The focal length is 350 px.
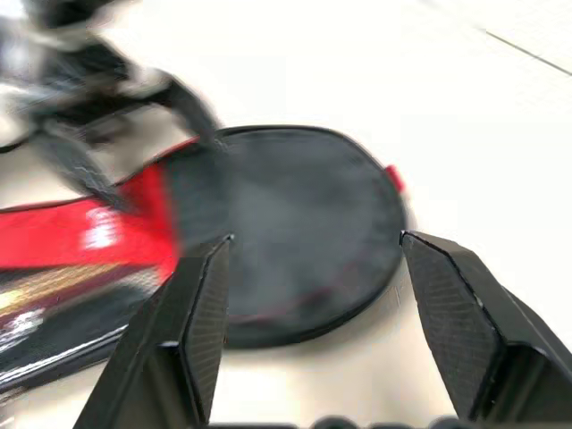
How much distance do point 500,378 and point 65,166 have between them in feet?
0.729

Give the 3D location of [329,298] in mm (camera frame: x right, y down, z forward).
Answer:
(27, 47, 196)

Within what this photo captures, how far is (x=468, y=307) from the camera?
0.068 meters

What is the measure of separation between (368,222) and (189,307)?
0.592 feet

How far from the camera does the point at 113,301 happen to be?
0.667ft

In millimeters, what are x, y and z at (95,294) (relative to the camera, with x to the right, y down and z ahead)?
(-110, 48, 206)

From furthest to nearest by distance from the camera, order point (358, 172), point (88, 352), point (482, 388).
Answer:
point (358, 172) > point (88, 352) > point (482, 388)

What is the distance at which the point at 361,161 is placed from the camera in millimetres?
263

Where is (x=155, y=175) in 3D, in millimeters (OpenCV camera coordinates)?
(-91, -28, 252)

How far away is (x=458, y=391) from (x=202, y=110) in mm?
230

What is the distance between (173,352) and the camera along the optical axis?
6.0 cm

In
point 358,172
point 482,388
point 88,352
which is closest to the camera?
point 482,388

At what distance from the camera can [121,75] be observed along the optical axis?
0.721 feet

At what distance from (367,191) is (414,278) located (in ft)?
0.507

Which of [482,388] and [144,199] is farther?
[144,199]

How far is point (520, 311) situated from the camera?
6.4cm

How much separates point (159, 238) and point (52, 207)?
3.26 inches

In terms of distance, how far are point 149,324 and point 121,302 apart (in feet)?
0.519

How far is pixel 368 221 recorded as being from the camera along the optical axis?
0.232 metres

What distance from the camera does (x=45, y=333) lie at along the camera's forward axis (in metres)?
0.192

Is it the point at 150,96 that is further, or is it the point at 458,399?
the point at 150,96

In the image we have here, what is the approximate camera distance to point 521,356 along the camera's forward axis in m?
0.059

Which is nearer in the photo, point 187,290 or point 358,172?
point 187,290
